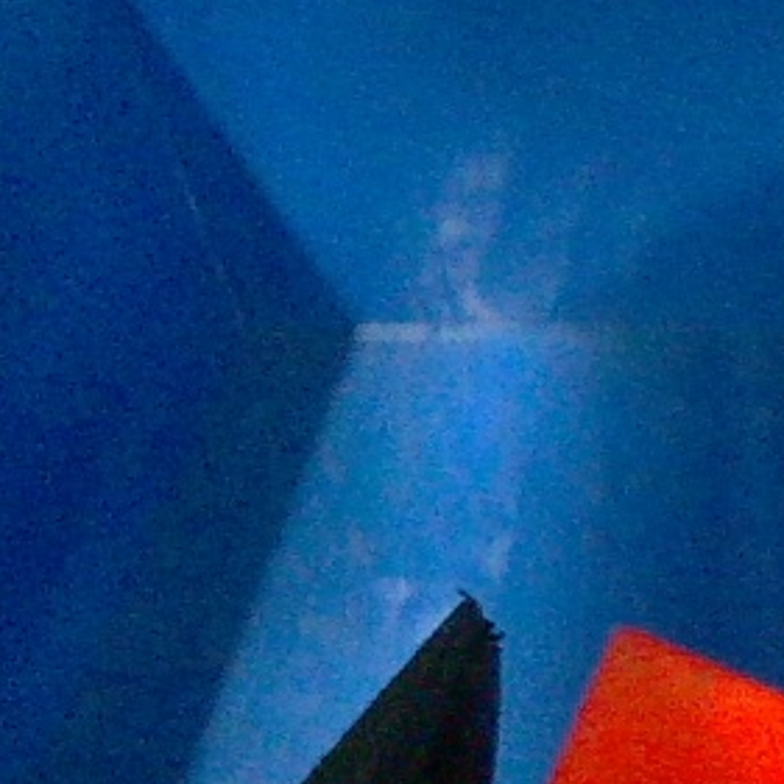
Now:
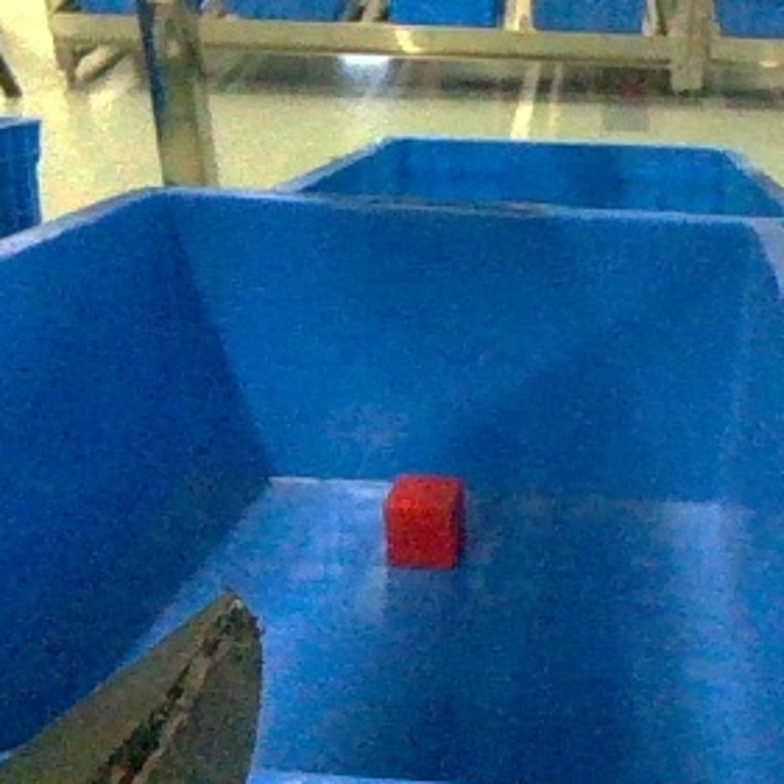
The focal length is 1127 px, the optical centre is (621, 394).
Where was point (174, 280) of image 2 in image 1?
[137, 59]
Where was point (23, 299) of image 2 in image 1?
out of view
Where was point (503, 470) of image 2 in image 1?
[710, 300]
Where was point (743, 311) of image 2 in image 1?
out of view
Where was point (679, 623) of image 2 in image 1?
out of view
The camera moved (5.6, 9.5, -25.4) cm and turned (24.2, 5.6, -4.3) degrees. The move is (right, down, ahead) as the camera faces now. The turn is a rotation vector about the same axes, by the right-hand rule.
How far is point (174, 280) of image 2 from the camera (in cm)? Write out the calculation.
Match in image 1: (137, 59)
Lens distortion: small
Without the rotation = (137, 59) rotated by (-24.2, -5.6, 4.3) degrees = (32, 501)
Shift in y = 501 - 280 = 221 px
Pixels from centre = 501 - 394 = 107 px
Depth = (focal length × move down - pixels from centre × move ahead) / shift = (1127 × 9.5 - 107 × (-25.4)) / 221 = (10706.5 - (-2717.8)) / 221 = 13424.3 / 221 = 60.7 cm
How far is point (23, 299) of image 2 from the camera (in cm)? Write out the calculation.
Match in image 1: out of view, so can't triangulate
Estimated depth ≈ 47.4 cm
